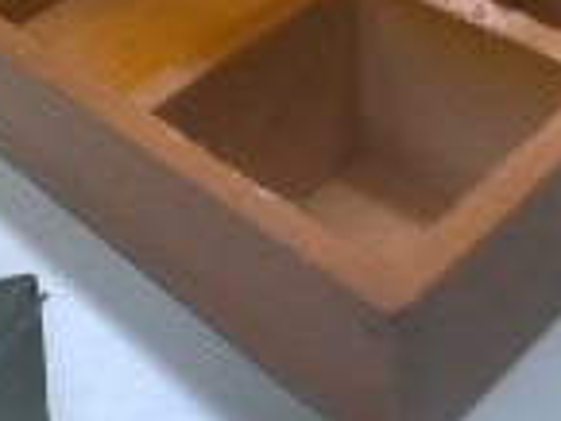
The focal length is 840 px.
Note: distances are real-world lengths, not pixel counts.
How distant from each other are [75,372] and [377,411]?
71 mm

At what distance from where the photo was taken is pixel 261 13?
0.166 metres

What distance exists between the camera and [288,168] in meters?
0.186

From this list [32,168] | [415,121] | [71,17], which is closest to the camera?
[415,121]

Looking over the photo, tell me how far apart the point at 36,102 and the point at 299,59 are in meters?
0.055

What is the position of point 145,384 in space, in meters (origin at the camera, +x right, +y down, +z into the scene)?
(-0.028, 0.036, 0.170)

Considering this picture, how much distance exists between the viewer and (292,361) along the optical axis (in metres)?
0.152

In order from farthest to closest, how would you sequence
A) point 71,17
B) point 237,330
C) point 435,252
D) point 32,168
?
1. point 71,17
2. point 32,168
3. point 237,330
4. point 435,252

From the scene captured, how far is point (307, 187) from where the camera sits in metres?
0.194

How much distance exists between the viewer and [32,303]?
89 mm

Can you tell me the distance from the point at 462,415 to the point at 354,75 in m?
0.077

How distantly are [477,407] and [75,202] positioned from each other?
4.08 inches

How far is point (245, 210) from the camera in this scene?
12.9cm

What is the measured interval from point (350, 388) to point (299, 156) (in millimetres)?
65

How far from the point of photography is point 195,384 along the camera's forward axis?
169 millimetres

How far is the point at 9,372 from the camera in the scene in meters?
0.082

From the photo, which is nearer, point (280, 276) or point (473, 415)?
point (280, 276)

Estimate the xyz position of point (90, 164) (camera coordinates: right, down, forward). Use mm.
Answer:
(-38, -9, 171)

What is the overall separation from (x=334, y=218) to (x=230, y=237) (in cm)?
5.8

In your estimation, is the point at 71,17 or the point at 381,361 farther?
the point at 71,17

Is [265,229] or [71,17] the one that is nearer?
[265,229]

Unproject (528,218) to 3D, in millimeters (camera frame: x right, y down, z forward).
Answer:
(37, 1, 128)

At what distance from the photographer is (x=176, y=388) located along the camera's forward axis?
16.9 centimetres
